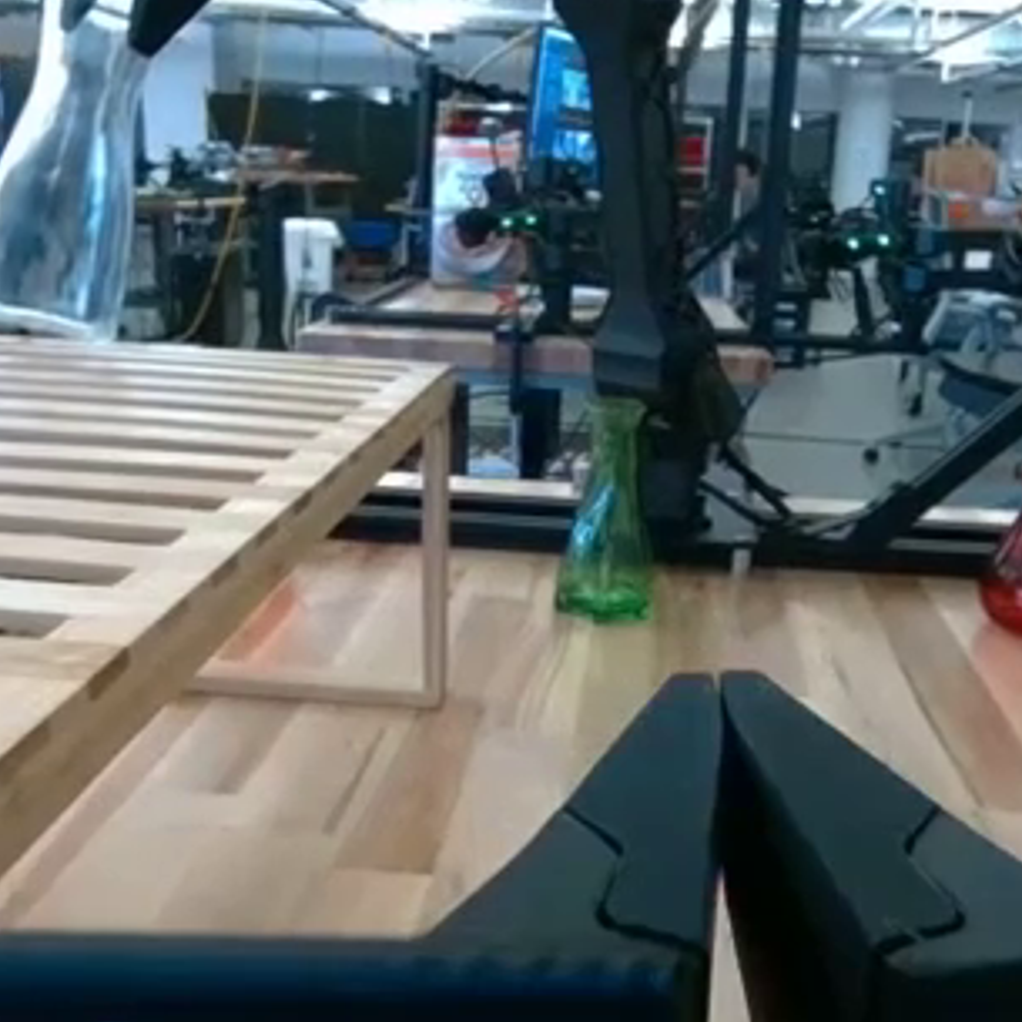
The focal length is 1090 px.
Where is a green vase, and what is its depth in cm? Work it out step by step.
Location: (601, 591)
Edges: (604, 400), (604, 621)
Size in pixels = 621 - 400 = 221 px
Real size ≈ 14.2 cm
Depth = focal length × real size / size in pixels = 1090 × 14.2 / 221 = 70.0 cm
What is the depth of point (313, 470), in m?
0.313
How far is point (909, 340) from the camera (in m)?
1.934
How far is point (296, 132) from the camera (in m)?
4.676
